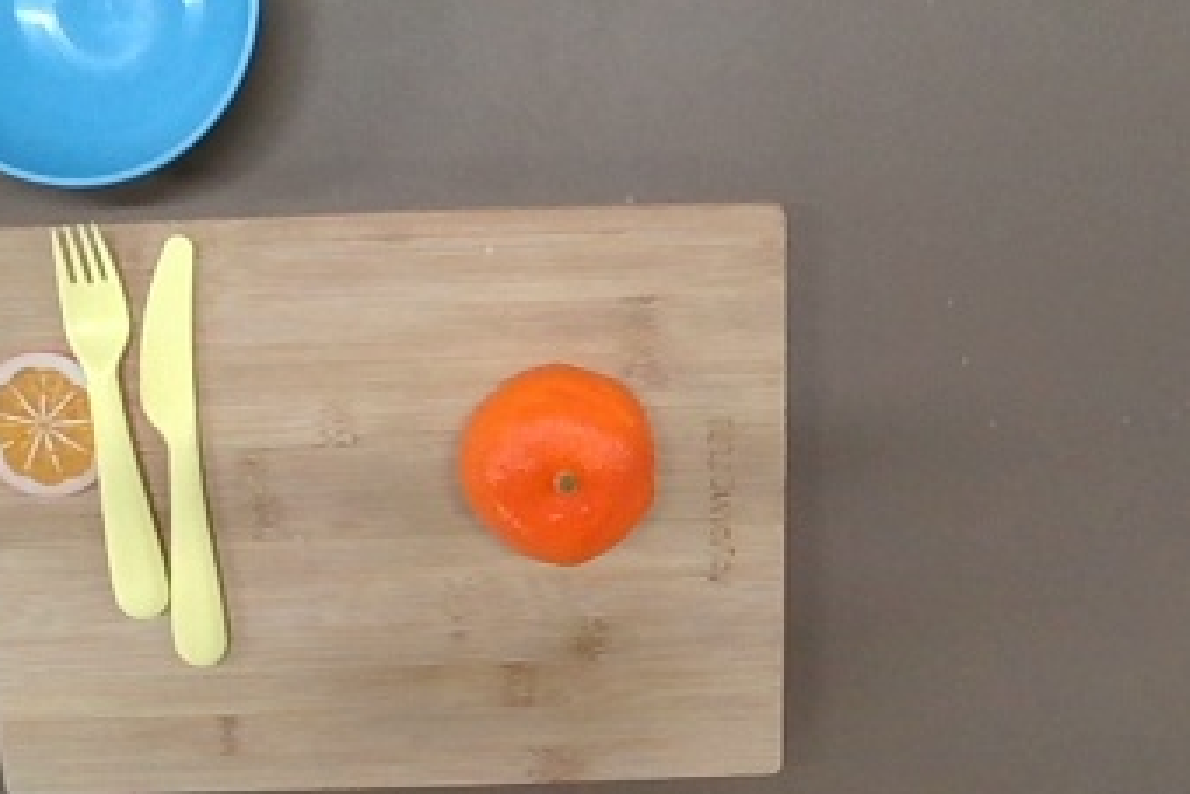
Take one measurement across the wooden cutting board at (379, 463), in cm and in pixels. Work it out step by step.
Physical size ≈ 23.6 cm
Edge pixels: (372, 218), (389, 784)
Size in pixels = √((389 - 372)² + (784 - 218)²) = 566 px
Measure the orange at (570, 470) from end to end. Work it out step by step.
Physical size ≈ 7.2 cm
Edge pixels: (492, 392), (631, 531)
Size in pixels = √((631 - 492)² + (531 - 392)²) = 197 px
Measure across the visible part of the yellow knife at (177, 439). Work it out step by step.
Physical size ≈ 16.7 cm
Edge pixels: (161, 251), (196, 662)
Size in pixels = √((196 - 161)² + (662 - 251)²) = 412 px
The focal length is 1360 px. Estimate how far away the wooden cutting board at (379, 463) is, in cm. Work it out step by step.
Distance = focal length · physical size / size in pixels = 1360 · 23.6 / 566 = 56.7 cm
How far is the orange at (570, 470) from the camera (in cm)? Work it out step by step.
Distance = focal length · physical size / size in pixels = 1360 · 7.2 / 197 = 49.7 cm
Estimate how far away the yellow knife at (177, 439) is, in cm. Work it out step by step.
Distance = focal length · physical size / size in pixels = 1360 · 16.7 / 412 = 55.1 cm
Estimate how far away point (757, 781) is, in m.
0.58
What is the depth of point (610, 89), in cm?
52.9
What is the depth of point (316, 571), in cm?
55.4
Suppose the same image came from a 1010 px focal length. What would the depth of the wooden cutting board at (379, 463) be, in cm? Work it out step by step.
Distance = focal length · physical size / size in pixels = 1010 · 23.6 / 566 = 42.1 cm
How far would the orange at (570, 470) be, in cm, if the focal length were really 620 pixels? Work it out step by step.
Distance = focal length · physical size / size in pixels = 620 · 7.2 / 197 = 22.7 cm
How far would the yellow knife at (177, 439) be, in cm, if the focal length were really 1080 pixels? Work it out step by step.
Distance = focal length · physical size / size in pixels = 1080 · 16.7 / 412 = 43.8 cm
